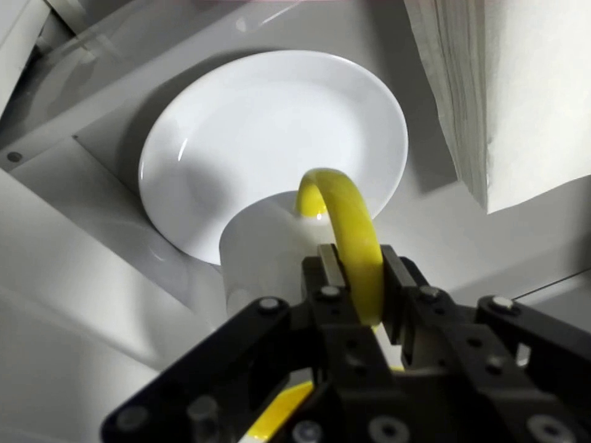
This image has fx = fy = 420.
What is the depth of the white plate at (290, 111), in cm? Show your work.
Physical size ≈ 17.7 cm
Edges: (139, 188), (400, 109)
Size in the image = √((400 - 139)² + (188 - 109)²) = 273 px
Depth = focal length × physical size / size in the image = 420 × 17.7 / 273 = 27.2 cm
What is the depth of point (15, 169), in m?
0.194
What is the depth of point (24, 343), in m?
0.115
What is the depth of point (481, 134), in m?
0.266
